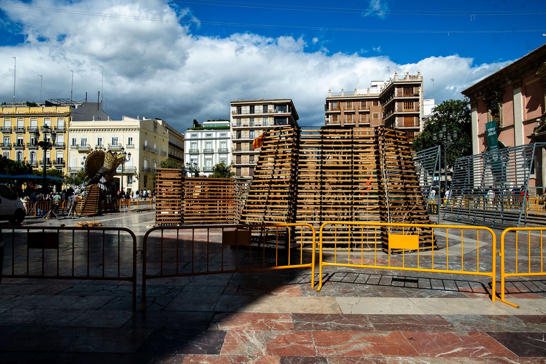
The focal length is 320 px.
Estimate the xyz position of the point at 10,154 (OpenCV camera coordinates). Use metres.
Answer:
(-43.22, -4.53, 52.78)

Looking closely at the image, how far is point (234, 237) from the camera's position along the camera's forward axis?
5.06 metres

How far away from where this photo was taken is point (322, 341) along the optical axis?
331cm

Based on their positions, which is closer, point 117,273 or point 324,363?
point 324,363

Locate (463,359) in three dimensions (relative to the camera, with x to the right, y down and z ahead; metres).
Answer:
(1.76, 1.64, 2.96)

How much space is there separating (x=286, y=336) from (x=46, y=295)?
12.6 ft

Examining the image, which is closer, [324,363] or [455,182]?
[324,363]

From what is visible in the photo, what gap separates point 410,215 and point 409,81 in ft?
180

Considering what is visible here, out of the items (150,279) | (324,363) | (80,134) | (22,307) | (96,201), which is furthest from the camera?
(80,134)

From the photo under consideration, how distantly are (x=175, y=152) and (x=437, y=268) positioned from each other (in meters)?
73.2

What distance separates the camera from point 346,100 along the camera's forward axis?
212 feet

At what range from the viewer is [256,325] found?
3.72 metres

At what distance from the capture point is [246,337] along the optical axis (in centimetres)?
341

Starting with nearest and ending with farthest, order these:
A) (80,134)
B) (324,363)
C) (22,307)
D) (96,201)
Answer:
1. (324,363)
2. (22,307)
3. (96,201)
4. (80,134)

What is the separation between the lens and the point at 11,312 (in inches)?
161

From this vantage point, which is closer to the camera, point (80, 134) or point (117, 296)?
point (117, 296)

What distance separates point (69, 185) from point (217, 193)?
39827mm

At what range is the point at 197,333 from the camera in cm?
352

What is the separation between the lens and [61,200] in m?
21.5

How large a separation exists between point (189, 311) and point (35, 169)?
60615 mm

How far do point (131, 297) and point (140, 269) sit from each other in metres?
1.63

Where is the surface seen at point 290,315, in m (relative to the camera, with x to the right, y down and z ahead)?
(0.22, 1.68, 4.01)

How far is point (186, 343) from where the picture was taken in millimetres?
3258
